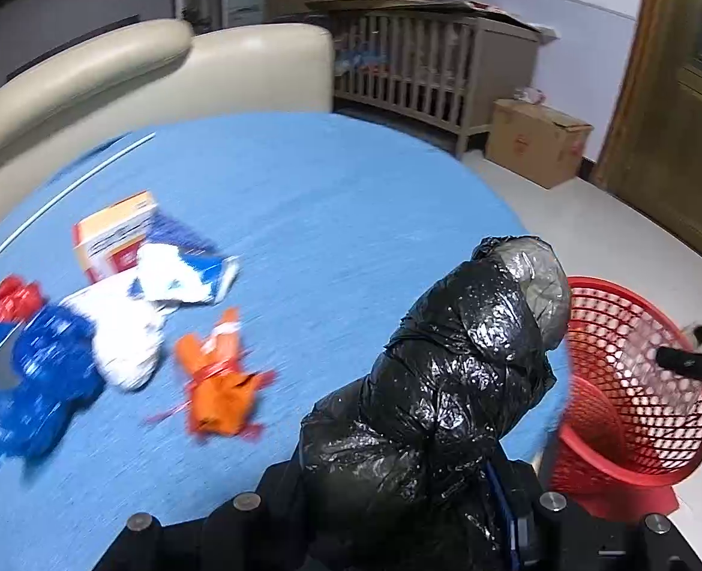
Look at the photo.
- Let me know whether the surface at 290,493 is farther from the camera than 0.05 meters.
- yes
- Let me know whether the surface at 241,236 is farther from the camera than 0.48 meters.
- no
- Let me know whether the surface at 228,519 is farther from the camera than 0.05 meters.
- yes
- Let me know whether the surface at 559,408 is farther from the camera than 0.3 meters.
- no
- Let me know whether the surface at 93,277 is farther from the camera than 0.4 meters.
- no
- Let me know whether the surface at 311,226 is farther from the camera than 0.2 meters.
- yes
